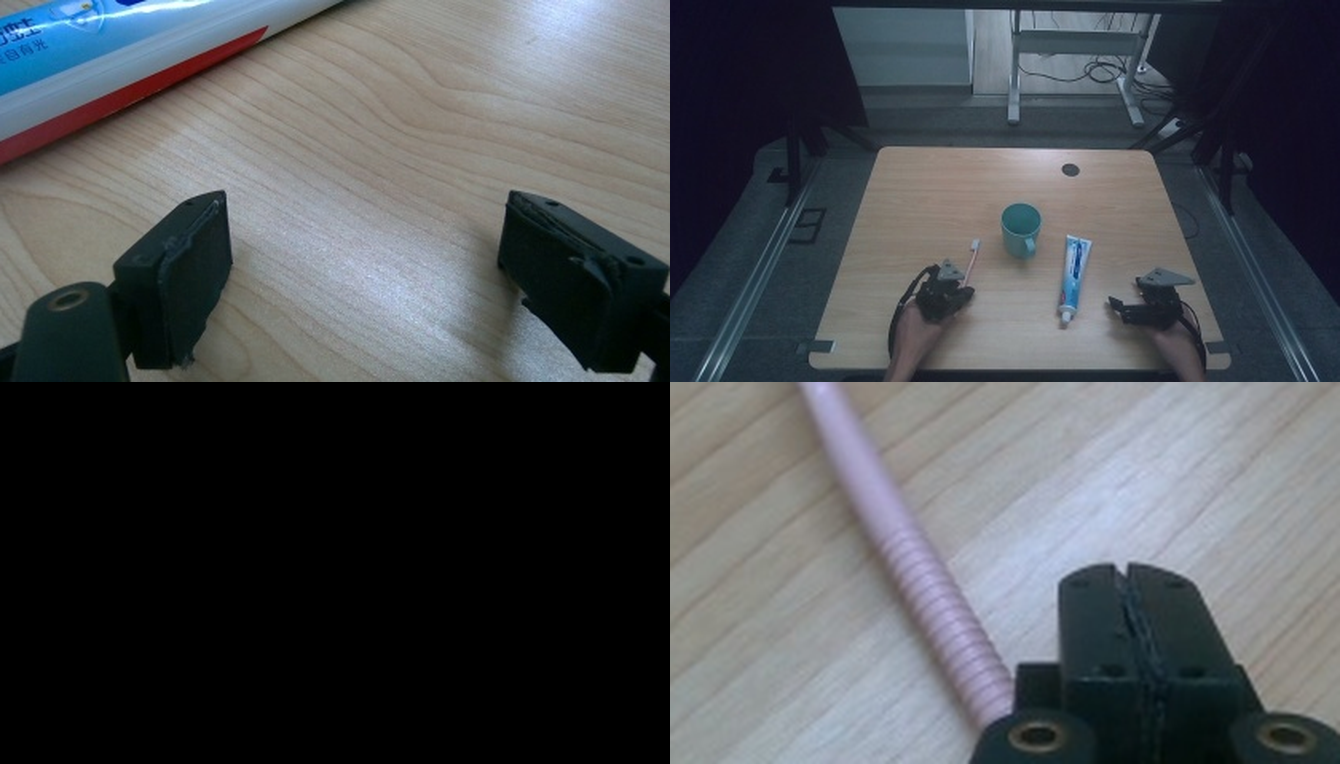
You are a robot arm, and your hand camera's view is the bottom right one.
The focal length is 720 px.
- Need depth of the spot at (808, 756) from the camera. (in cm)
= 10.6
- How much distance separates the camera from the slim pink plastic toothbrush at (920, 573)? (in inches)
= 4.5
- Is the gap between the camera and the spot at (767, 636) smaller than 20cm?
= yes
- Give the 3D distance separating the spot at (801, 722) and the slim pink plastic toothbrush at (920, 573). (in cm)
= 2.8
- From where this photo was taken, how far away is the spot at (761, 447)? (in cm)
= 12.8
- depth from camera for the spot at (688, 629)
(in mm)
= 114
